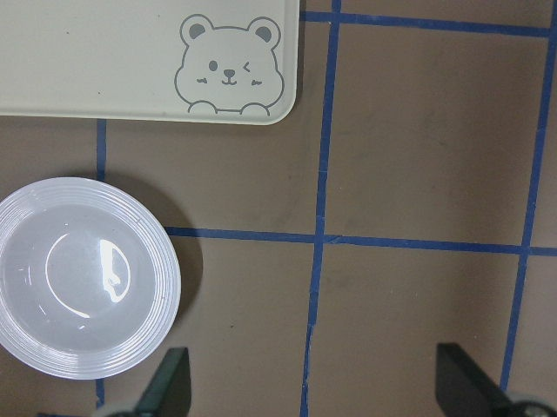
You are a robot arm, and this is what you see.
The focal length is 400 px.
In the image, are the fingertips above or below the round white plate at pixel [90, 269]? below
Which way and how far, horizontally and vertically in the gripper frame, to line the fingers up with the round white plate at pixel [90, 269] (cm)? left 22.7; down 4.4
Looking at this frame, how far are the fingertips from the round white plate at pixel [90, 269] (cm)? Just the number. 37.3
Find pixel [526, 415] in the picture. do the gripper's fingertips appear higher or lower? higher
